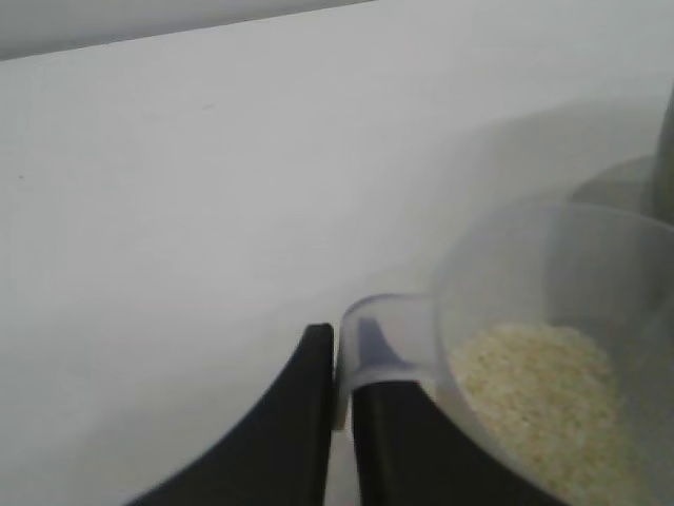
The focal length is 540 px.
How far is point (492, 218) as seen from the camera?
0.238 metres

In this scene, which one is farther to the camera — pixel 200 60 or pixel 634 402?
pixel 200 60

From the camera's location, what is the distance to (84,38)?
1.064 feet

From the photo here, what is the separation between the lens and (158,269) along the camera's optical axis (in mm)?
207

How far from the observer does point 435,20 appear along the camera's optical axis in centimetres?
38.0

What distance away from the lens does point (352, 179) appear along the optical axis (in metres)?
0.252

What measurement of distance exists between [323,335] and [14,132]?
22.5 centimetres

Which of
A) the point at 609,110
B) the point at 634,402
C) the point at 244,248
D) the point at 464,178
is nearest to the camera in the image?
the point at 634,402

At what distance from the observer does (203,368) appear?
0.584ft

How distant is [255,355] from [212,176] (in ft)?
0.323

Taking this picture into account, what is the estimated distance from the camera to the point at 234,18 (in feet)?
1.165

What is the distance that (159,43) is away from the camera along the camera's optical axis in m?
0.332

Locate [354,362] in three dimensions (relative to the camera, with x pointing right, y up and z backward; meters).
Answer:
(0.002, -0.023, -0.102)

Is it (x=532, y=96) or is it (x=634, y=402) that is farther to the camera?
(x=532, y=96)

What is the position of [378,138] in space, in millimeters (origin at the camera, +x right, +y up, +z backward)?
(18, 51, -276)

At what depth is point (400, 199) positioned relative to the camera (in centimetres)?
24.4

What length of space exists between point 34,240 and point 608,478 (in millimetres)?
217

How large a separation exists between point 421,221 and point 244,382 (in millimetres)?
103

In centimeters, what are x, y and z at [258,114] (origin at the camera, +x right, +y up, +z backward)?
(-4.5, 6.5, -28.6)

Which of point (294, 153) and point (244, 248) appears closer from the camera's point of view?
point (244, 248)

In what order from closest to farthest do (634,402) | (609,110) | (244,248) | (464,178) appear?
(634,402), (244,248), (464,178), (609,110)

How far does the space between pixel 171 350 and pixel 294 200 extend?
3.39 inches

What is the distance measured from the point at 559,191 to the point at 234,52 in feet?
0.672
